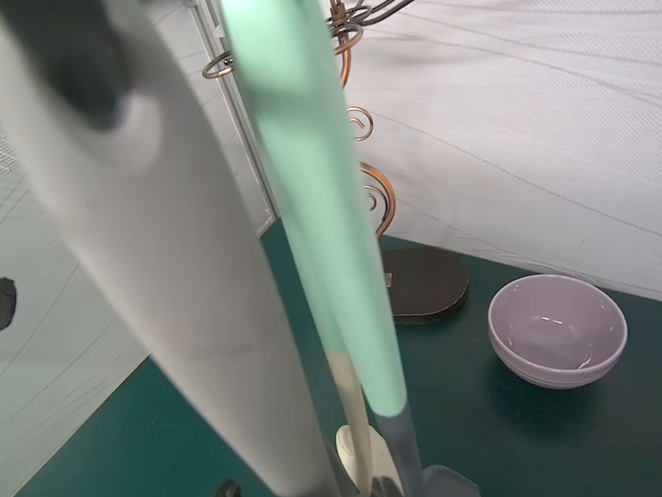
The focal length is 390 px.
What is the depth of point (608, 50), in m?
0.340
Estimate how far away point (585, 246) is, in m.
0.462
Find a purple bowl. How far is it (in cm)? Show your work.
Location: (556, 322)
Endpoints: (557, 275), (557, 388)
Span in pixels = 388 - 275 = 113 px
Physical span ≈ 12.1 cm
Depth = focal length × physical span / span in pixels = 390 × 12.1 / 113 = 41.8 cm
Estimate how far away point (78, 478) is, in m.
0.487
